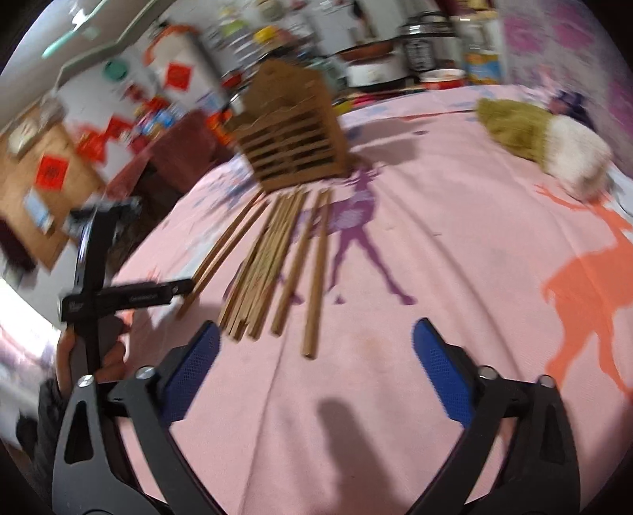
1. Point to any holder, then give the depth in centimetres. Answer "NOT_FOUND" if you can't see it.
(292, 131), 29.1 cm
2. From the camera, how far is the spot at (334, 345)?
14.9 cm
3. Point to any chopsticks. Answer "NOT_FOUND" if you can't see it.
(273, 258)
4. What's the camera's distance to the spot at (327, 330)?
16.0 cm
